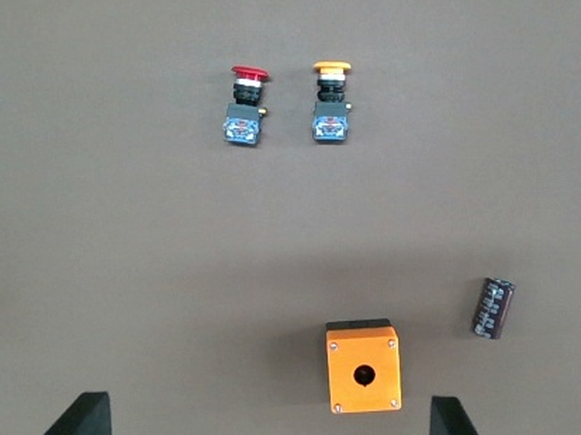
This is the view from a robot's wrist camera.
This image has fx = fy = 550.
TCP to the orange box at (362, 347) along tool axis: 37.4 cm
